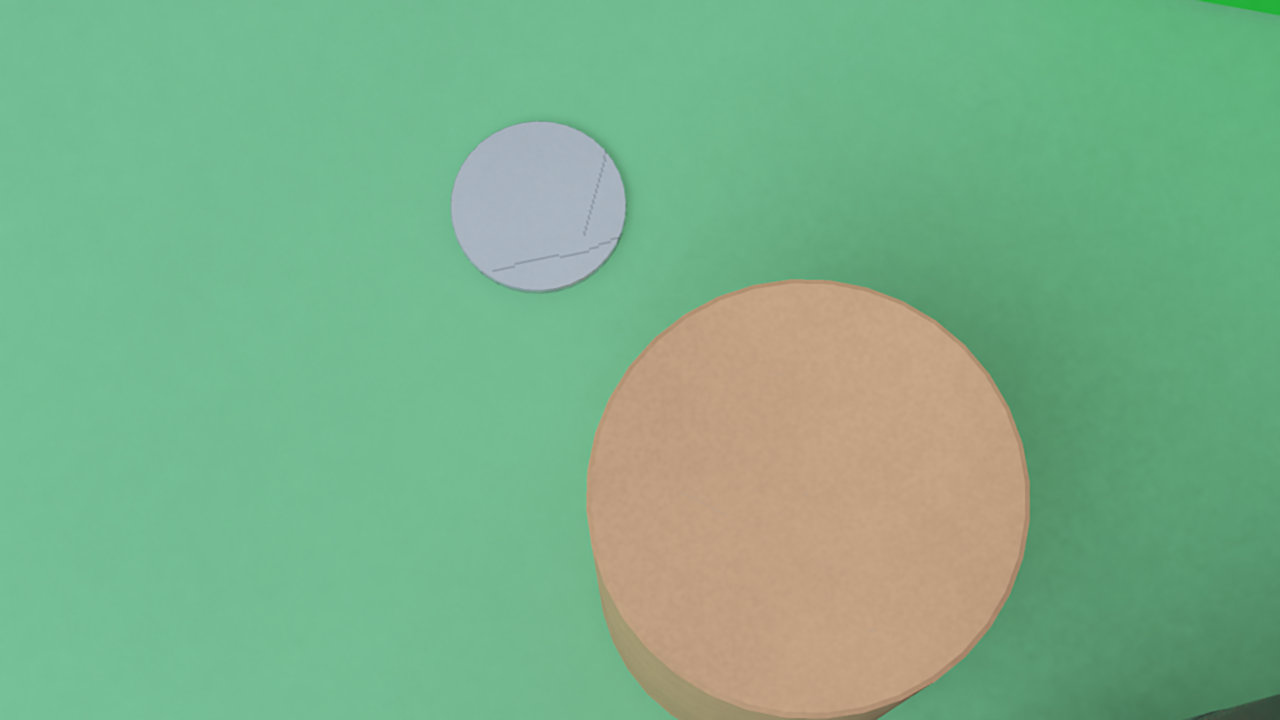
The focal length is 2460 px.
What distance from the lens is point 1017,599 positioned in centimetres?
33.7

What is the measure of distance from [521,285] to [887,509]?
0.091 m

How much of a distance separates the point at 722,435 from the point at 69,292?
0.119 metres

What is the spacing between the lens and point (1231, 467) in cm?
34.1

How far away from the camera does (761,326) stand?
0.896 ft

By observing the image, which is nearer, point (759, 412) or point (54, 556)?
point (759, 412)

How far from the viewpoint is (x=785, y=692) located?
0.265 meters

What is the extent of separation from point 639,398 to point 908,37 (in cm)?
10.4

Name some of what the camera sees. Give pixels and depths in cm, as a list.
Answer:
- cylinder (803, 505): 26.9 cm

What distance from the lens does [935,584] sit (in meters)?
0.267

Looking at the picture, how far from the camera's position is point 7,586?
0.338 m

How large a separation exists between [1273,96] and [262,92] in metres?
0.145

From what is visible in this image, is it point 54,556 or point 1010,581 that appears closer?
point 1010,581

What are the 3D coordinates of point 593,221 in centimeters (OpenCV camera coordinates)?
(-0.7, -2.0, 34.6)

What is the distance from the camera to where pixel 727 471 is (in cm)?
27.0

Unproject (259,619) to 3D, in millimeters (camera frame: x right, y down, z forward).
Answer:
(-52, 36, 337)

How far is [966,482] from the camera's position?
0.884ft
